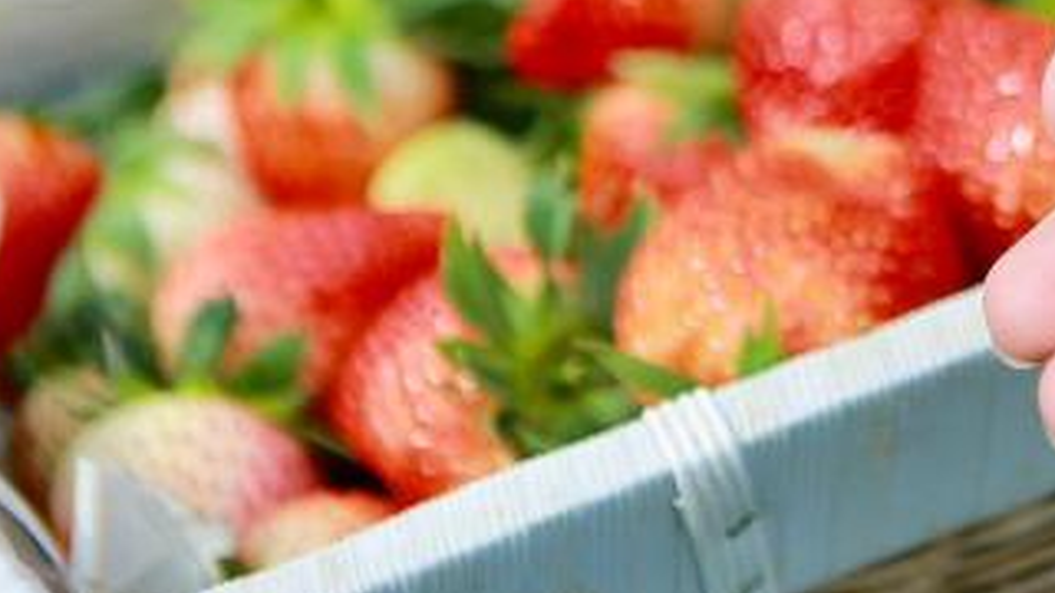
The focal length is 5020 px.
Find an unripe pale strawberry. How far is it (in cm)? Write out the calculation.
Location: (783, 261)
Edge pixels: (614, 317), (941, 209)
Size in the image = sqrt((941 - 614)^2 + (317 - 209)^2) = 344 px
Actual size: about 4.5 cm
Depth = focal length * actual size / size in the image = 5020 * 4.5 / 344 = 65.7 cm
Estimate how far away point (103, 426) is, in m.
0.67
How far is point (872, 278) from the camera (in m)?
0.66
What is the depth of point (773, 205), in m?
0.66
